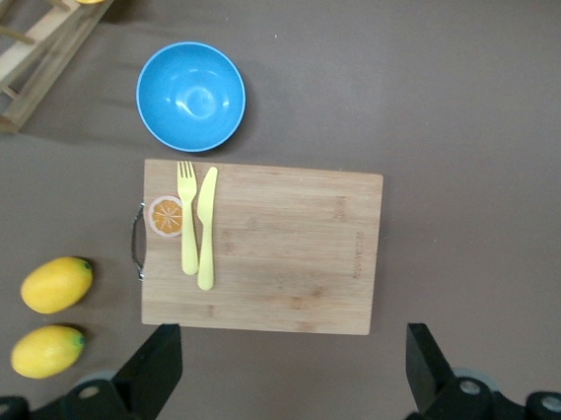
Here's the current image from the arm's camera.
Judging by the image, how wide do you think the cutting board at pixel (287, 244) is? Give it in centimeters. 32.8cm
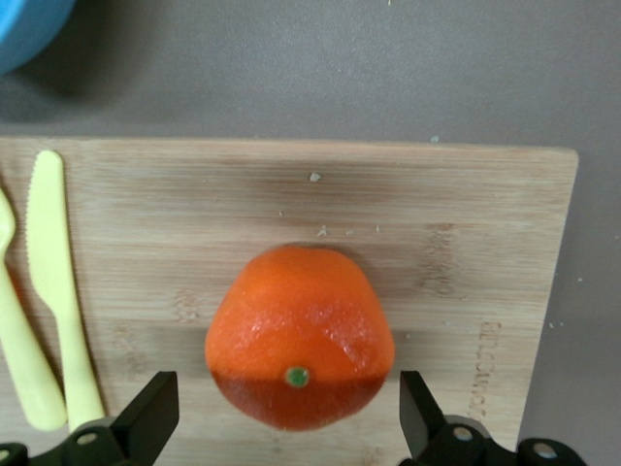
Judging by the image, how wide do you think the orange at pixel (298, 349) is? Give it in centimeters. 7.0cm
